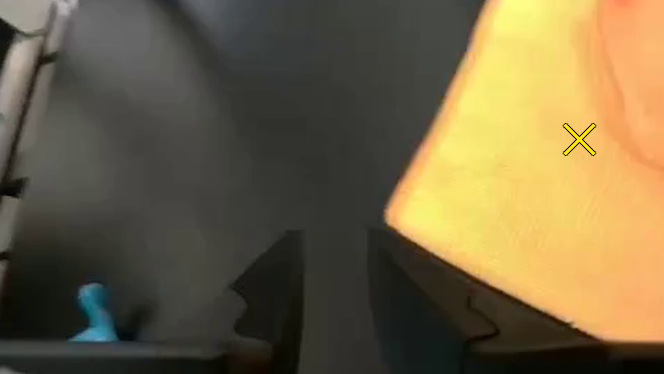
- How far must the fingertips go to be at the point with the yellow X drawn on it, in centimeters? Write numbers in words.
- eleven centimetres
